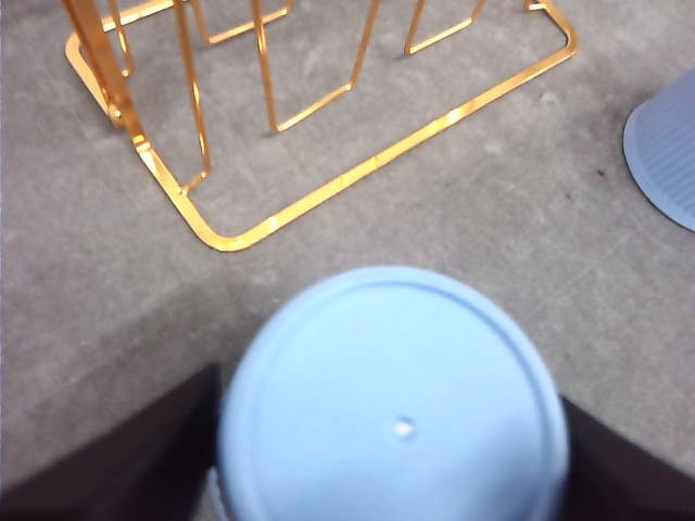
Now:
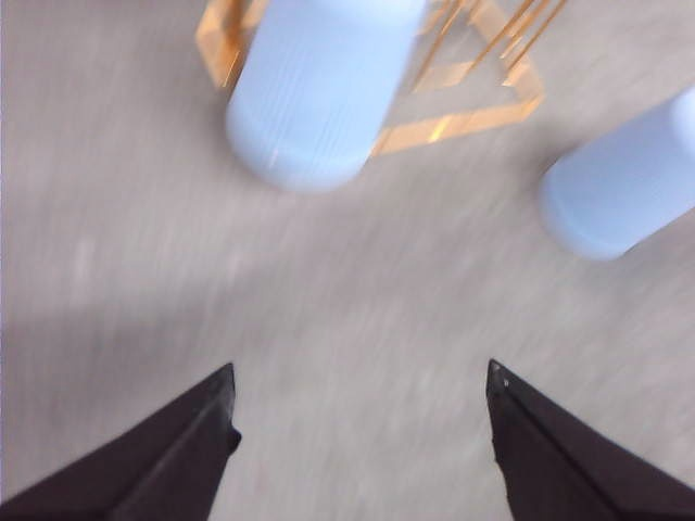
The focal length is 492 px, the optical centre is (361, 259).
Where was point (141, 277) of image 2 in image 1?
out of view
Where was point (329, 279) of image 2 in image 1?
hidden
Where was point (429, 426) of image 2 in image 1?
out of view
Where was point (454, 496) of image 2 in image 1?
out of view
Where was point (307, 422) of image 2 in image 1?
out of view
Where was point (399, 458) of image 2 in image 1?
out of view
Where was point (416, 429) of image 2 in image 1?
out of view
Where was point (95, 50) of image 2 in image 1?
out of view
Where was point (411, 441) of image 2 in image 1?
out of view
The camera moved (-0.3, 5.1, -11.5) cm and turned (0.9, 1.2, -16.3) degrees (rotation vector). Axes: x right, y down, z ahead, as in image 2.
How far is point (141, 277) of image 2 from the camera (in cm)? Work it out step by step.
In image 1: out of view, so can't triangulate
Depth by eye ≈ 26.8 cm
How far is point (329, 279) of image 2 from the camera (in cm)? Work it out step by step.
In image 1: hidden, so can't triangulate
Depth by eye ≈ 29.6 cm
